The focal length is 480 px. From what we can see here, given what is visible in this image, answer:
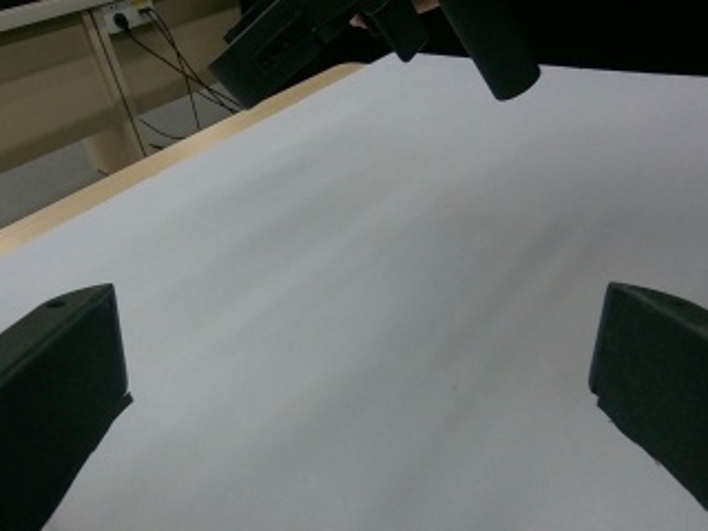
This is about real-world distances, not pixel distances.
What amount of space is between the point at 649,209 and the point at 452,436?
0.779 ft

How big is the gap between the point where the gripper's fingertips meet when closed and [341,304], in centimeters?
18.2

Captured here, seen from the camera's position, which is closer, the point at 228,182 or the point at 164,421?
the point at 164,421

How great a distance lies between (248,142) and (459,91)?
251 millimetres

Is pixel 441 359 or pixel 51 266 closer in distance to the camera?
pixel 441 359

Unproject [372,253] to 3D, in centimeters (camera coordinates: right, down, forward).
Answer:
(1.2, -0.8, 33.1)

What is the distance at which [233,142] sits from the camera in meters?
0.506

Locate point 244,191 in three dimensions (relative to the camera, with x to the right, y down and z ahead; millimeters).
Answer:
(-97, -66, 417)

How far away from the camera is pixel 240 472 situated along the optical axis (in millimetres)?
212

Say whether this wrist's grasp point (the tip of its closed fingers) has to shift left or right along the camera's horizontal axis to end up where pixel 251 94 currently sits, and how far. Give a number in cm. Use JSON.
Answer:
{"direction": "left", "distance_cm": 4.2}

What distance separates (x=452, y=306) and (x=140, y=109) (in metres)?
1.606

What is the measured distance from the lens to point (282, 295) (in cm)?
30.4

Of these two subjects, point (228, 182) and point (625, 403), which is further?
point (228, 182)

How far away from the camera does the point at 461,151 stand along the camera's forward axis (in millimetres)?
440

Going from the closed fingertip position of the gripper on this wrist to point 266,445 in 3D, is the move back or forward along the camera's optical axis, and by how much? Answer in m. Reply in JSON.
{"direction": "forward", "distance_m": 0.108}

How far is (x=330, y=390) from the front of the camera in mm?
244

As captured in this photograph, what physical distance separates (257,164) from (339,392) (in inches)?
11.00

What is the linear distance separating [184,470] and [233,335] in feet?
0.277

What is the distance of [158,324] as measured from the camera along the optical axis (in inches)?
11.47

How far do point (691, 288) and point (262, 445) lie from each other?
0.251m

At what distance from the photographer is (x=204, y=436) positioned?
0.227m

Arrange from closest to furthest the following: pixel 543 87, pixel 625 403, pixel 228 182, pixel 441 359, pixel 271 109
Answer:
pixel 625 403
pixel 441 359
pixel 228 182
pixel 543 87
pixel 271 109

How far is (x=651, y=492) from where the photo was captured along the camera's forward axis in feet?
0.643

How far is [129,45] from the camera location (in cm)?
146.3

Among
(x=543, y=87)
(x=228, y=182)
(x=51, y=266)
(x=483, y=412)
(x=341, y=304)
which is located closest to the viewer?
(x=483, y=412)

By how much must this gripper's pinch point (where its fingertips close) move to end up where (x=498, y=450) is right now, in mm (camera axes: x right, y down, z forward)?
(61, 74, 101)

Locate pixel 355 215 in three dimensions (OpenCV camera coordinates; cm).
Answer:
(0.0, -3.8, 37.0)
